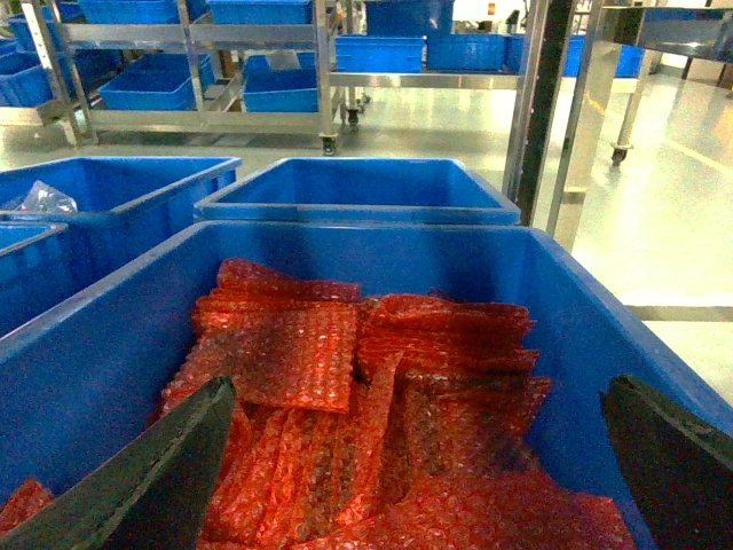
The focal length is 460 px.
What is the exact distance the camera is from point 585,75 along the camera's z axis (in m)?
0.64

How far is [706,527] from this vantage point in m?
0.07

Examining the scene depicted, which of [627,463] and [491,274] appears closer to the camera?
[627,463]

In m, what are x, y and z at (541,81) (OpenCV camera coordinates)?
(0.242, -0.293, 0.659)

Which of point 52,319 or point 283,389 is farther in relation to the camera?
point 283,389

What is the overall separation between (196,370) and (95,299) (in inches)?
3.66

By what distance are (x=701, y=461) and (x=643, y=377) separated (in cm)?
18.3

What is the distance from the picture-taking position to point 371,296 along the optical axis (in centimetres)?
45.6

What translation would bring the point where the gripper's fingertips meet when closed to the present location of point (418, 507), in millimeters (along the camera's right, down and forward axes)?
(13, 87, 126)

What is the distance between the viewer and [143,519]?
0.07m

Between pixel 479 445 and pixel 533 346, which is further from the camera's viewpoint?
pixel 533 346

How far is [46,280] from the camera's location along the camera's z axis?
0.44 m

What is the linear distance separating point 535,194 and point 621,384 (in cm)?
69.5

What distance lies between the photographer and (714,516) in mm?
73

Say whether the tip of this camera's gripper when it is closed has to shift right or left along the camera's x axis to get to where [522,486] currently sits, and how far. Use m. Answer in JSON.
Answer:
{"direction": "right", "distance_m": 0.067}

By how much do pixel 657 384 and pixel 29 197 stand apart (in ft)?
2.73

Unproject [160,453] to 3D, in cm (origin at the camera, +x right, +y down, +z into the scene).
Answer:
(-3.4, 2.7, 7.4)

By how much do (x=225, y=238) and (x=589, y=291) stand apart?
0.34m

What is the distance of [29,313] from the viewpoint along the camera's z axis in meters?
0.42

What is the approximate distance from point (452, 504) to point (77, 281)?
0.45 m

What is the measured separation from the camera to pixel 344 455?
0.919ft

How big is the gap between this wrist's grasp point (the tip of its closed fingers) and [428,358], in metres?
0.27

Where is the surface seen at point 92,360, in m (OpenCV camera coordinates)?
(-0.176, 0.047, 0.286)

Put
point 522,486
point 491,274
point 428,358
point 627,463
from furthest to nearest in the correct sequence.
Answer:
point 491,274
point 428,358
point 522,486
point 627,463

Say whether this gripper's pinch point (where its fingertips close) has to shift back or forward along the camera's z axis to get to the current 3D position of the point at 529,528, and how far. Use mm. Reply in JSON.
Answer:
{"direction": "forward", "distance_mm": 111}

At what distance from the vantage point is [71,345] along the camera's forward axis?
0.886 feet

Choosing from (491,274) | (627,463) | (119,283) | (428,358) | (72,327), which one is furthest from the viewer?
(491,274)
